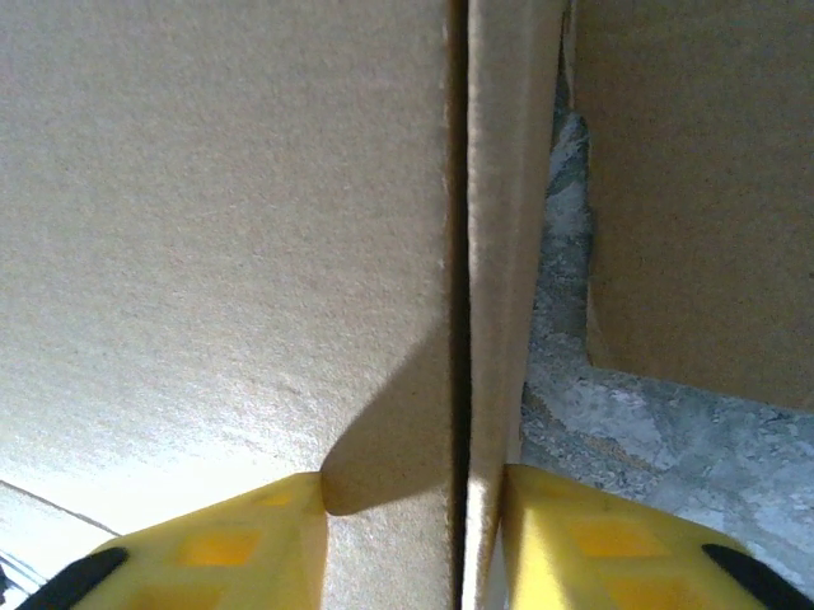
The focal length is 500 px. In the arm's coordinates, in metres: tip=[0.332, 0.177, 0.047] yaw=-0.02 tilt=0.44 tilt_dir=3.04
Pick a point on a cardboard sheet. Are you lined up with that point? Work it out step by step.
Cardboard sheet: at (696, 89)
Spot straight below the gripper: (414, 493)
Offset right in the picture ≈ 0.036 m
Offset up in the picture ≈ 0.069 m
Picture right, in the arm's axes = (cos(yaw), sin(yaw)) = (cos(-0.02), sin(-0.02)) = (1.000, -0.020)
Picture up, in the arm's axes = (-sin(yaw), cos(yaw)) = (0.020, 1.000)
Move = offset right * picture right + offset up * picture up = 0.036 * (1.000, -0.020) + 0.069 * (0.020, 1.000) = (0.037, 0.068) m
New position = tip + move = (0.332, 0.177) + (0.037, 0.068) = (0.369, 0.245) m
Length of the move = sqrt(0.037^2 + 0.068^2) = 0.077 m
Lined up (within 0.02 m)? 0.077 >= 0.02, so no
